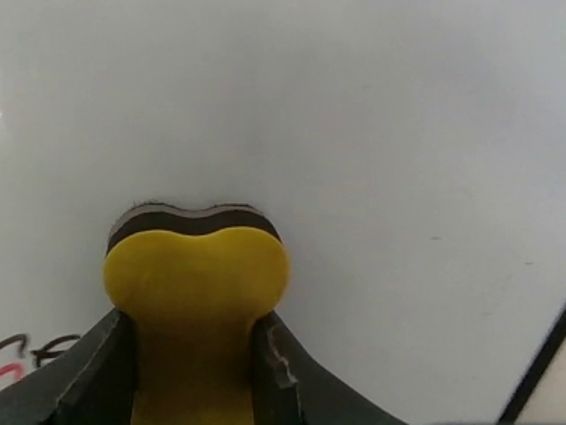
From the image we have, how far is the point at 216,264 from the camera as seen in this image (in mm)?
123

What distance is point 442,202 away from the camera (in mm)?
177

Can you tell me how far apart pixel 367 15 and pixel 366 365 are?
0.346 feet

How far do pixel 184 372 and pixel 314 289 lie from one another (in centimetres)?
5.7

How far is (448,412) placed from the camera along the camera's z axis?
0.622 ft

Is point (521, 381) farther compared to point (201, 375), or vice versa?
point (521, 381)

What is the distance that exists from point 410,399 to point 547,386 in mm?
40

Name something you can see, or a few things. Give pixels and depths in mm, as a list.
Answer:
- yellow peanut-shaped eraser (198, 270): 122 mm

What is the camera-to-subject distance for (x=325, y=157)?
16.0 centimetres

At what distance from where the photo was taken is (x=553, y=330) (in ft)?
0.58

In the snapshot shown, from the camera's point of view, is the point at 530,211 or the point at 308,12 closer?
the point at 308,12

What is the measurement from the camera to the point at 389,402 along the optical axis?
19.3 centimetres

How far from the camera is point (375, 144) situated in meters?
0.17

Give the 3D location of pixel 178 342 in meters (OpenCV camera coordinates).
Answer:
(-0.023, 0.029, 0.129)

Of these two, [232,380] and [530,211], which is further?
[530,211]

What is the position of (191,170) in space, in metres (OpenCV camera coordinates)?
(-0.023, -0.010, 0.149)

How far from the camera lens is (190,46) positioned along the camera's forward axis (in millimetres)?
140
